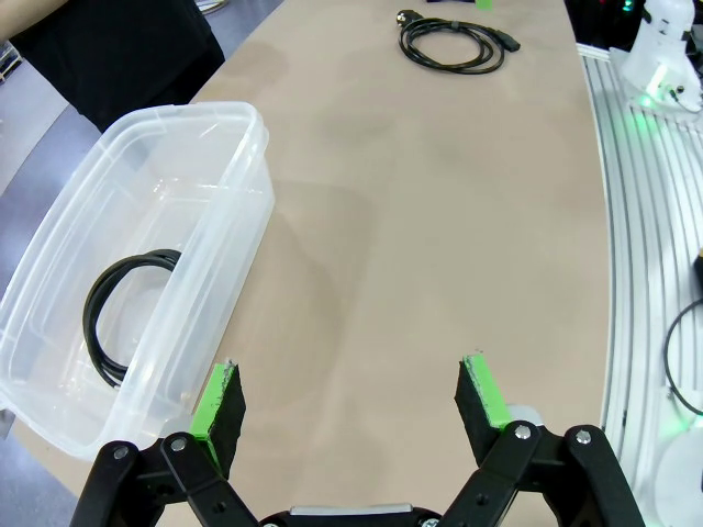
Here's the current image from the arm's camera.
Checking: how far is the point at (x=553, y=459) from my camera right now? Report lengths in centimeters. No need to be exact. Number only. 9
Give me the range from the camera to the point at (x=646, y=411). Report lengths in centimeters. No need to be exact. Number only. 38
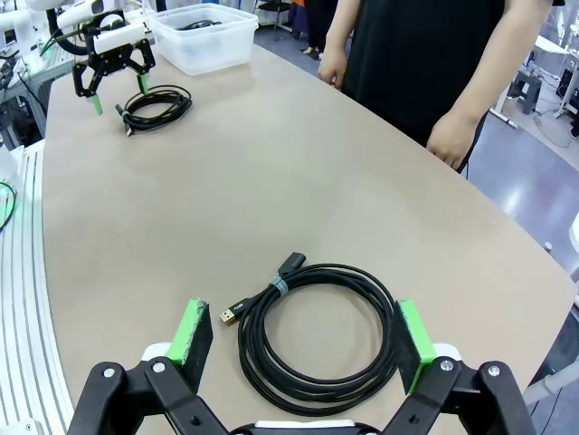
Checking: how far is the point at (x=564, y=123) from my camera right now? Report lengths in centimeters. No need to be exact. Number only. 283
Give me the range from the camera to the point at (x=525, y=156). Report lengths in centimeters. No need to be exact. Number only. 220
